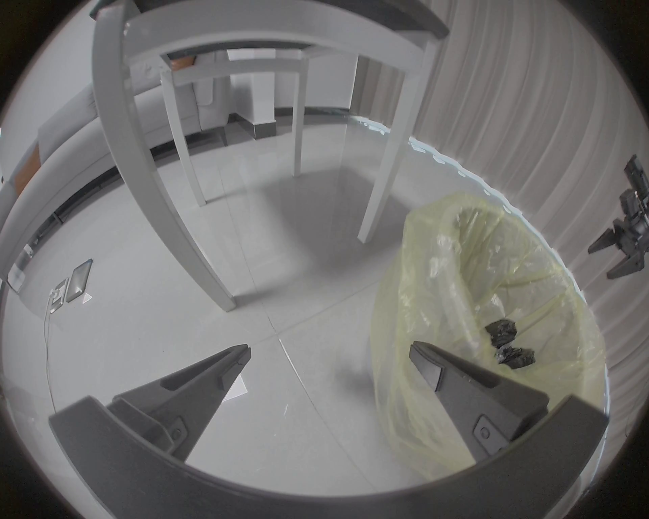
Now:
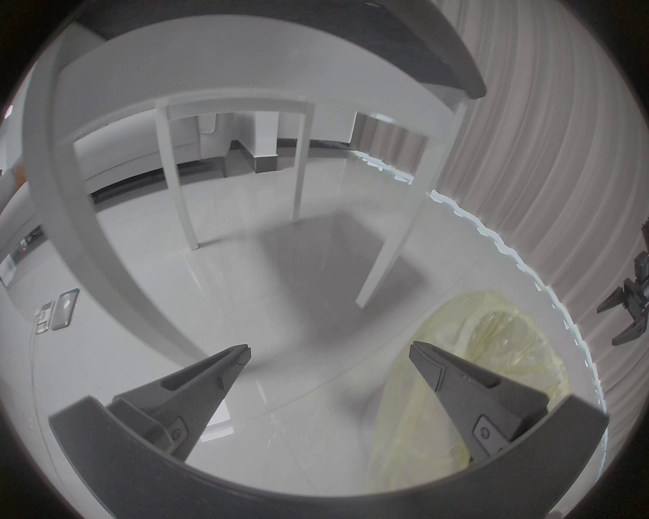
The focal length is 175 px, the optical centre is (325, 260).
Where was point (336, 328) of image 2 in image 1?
[339, 260]
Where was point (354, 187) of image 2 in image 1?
[354, 147]
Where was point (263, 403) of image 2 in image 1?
[271, 327]
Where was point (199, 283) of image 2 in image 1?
[209, 232]
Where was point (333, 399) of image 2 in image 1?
[338, 323]
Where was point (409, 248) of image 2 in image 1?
[409, 197]
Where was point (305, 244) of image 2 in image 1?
[307, 193]
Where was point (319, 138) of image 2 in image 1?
[318, 105]
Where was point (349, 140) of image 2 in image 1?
[348, 105]
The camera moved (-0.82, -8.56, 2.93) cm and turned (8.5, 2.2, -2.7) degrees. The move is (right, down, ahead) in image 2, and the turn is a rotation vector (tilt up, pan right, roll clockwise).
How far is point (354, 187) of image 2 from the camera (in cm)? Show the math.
In image 1: (354, 147)
Lens distortion: too large to triangulate
Depth by eye ≈ 96.5 cm
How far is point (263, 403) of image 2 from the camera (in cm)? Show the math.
In image 1: (271, 327)
Lens distortion: too large to triangulate
Depth by eye ≈ 23.2 cm
